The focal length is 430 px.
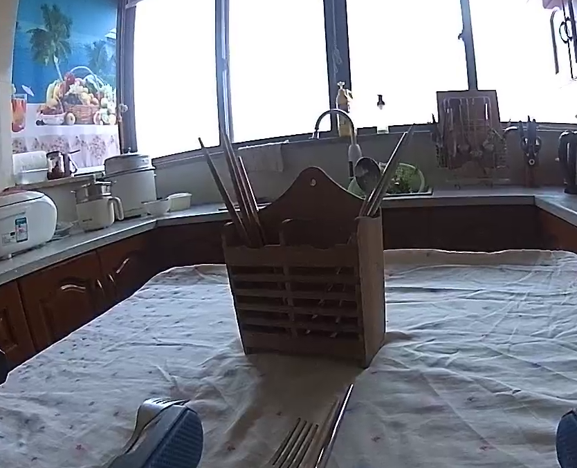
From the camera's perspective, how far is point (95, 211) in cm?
165.1

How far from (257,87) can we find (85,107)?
0.99 metres

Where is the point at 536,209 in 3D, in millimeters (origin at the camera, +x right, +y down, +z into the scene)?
(788, -99, 1207)

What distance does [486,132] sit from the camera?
1.57 m

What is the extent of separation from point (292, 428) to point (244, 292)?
16.8 centimetres

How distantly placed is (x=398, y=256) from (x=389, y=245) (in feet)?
2.47

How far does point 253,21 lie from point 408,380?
91.90 inches

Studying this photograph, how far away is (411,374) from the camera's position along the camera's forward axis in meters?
0.34

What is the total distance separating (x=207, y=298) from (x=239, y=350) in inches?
8.63

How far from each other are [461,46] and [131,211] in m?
1.78

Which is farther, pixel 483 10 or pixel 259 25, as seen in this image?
pixel 259 25

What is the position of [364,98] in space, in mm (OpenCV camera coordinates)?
(357, -690, 2059)

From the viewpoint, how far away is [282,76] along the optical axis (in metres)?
2.21

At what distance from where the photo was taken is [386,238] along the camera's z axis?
1.41 metres

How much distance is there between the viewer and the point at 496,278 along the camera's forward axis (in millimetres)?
566

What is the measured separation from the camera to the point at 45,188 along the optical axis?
1747mm

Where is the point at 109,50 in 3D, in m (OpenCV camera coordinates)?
(-1.157, -1.152, 2.326)

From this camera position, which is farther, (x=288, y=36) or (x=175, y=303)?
(x=288, y=36)

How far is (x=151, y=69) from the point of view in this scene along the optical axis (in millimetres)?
2454

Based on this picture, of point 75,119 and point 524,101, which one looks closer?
point 524,101

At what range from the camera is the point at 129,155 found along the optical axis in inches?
77.01

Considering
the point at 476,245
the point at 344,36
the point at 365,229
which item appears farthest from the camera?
the point at 344,36

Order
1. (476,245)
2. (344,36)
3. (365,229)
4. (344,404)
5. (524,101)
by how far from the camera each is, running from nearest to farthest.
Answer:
(344,404) → (365,229) → (476,245) → (524,101) → (344,36)
